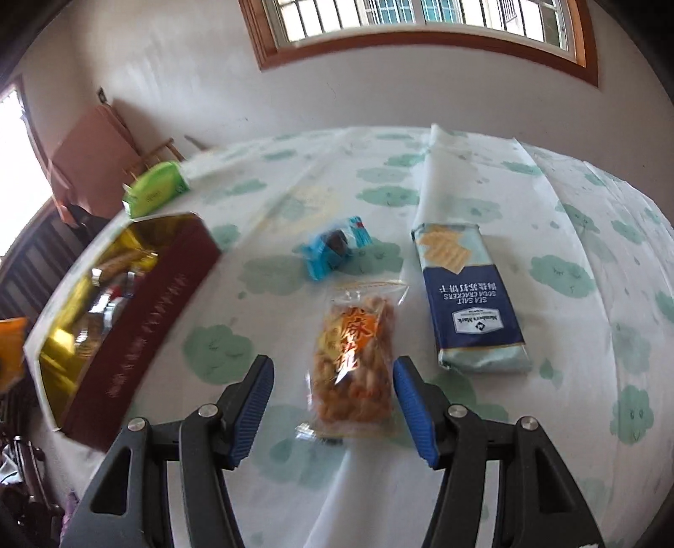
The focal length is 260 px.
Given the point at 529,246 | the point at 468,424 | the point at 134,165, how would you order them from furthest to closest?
the point at 134,165, the point at 529,246, the point at 468,424

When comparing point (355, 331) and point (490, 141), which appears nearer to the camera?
point (355, 331)

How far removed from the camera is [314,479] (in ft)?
0.35

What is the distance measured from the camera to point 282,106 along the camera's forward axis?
103.7 centimetres

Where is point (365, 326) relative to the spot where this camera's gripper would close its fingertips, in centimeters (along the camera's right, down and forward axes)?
(1.6, -1.9, 0.1)

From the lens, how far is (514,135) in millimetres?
726

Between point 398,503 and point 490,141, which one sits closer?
point 398,503

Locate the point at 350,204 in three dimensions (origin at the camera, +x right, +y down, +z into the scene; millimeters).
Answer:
(18, -89, 253)

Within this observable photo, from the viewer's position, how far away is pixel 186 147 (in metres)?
1.43

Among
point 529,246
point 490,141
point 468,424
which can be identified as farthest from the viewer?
point 490,141

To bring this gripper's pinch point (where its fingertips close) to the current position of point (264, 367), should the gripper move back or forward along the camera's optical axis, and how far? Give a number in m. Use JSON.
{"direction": "back", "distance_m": 0.022}

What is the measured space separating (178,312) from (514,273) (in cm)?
27.6

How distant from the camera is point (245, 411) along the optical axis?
80 millimetres

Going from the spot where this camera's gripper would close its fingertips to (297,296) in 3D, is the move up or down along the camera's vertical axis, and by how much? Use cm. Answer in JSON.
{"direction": "up", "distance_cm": 3.3}

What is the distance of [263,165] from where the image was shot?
388 mm

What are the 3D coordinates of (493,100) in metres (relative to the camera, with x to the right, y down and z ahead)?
(0.642, -0.757, 0.662)

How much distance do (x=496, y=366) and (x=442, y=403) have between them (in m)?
0.06

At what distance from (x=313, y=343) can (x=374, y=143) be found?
13.70 inches

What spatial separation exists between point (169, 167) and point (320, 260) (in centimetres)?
41.3

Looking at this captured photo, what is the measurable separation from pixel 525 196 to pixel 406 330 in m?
0.23

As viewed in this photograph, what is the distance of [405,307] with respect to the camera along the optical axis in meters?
0.16

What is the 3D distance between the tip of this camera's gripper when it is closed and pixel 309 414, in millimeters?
34

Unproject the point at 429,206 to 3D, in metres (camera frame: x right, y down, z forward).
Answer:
(0.090, -0.079, 0.218)

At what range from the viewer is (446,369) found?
13.1cm

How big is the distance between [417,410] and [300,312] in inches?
4.41

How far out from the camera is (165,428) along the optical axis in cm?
6.7

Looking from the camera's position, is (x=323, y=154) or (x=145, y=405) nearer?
(x=145, y=405)
